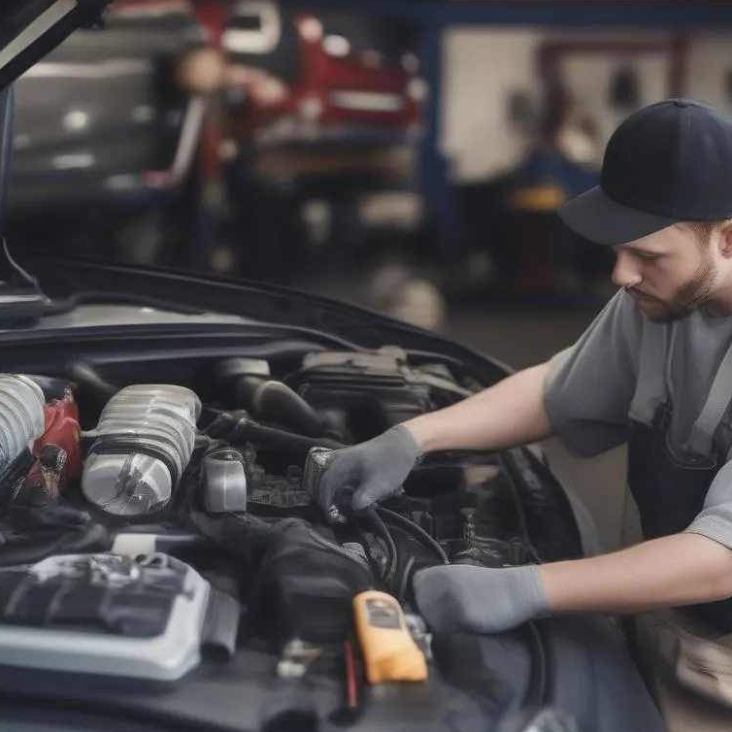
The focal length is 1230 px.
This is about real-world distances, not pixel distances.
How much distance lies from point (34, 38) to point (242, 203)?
16.5 ft

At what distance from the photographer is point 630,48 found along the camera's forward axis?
9.04 meters

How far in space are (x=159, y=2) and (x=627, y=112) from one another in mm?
4436

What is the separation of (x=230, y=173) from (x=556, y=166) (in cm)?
272

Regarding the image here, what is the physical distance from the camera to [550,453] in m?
4.08

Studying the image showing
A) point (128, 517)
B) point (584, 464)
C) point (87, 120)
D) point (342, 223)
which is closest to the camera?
point (128, 517)

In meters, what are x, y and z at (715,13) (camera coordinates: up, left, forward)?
(2.44, -2.42, 8.53)

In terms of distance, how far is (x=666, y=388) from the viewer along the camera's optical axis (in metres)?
1.69

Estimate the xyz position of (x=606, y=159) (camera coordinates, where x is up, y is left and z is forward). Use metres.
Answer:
(0.26, -0.30, 1.54)

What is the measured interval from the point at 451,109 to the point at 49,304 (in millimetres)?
8555

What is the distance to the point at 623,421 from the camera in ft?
6.18

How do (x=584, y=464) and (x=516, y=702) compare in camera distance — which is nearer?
(x=516, y=702)

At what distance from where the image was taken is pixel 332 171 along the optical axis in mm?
6993

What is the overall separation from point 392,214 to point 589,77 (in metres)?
2.54

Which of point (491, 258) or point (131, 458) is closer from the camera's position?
point (131, 458)

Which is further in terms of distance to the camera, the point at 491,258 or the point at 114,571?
the point at 491,258

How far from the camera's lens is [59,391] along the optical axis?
1721mm

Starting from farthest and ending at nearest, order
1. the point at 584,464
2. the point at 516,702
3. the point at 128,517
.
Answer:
the point at 584,464
the point at 128,517
the point at 516,702

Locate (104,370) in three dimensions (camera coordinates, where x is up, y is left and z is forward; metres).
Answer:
(-0.01, 0.41, 1.91)

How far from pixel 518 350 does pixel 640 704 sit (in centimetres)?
472

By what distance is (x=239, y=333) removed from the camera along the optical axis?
207 centimetres

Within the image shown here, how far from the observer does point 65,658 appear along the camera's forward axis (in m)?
1.06

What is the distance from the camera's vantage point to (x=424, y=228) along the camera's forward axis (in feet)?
26.1
